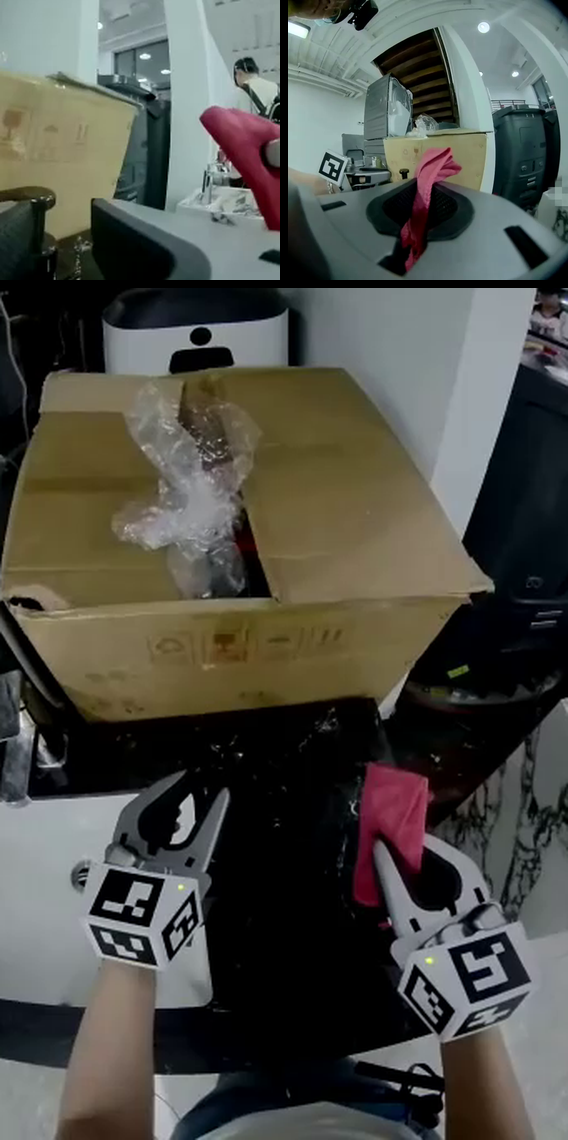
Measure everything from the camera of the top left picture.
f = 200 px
For the spot at <103, 194> and the spot at <24, 94>, whose distance to the camera is larger?
the spot at <103, 194>

What's the distance between the spot at <24, 94> and the spot at <103, 194>?
27.5 centimeters

Work out how far the spot at <214, 219> is from the camera's viewpoint.
71.6 centimeters

Is the separation between the spot at <24, 147> and the camera under 9 centimeters?
no

Which sits further from the lens, the spot at <228, 5> or the spot at <15, 164>?
the spot at <228, 5>

